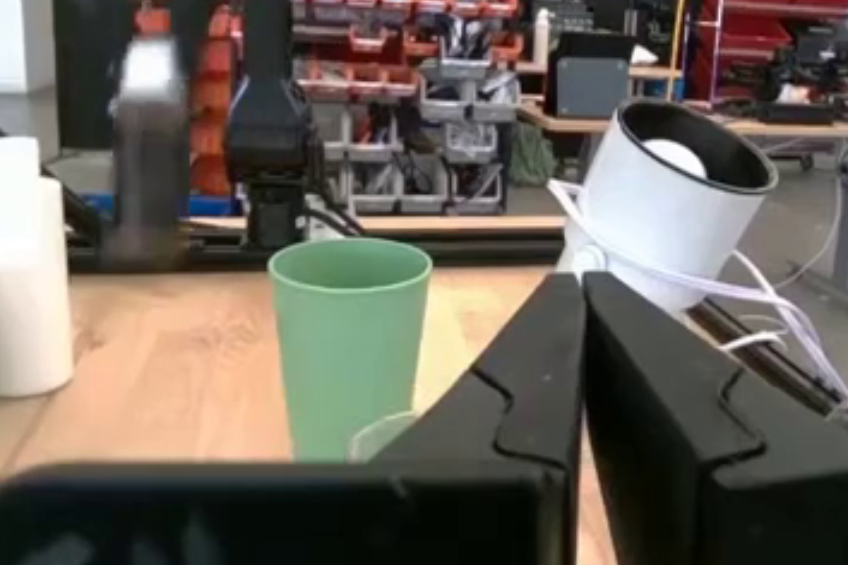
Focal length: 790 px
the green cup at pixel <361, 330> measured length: 11 cm
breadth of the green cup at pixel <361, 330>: 7 cm
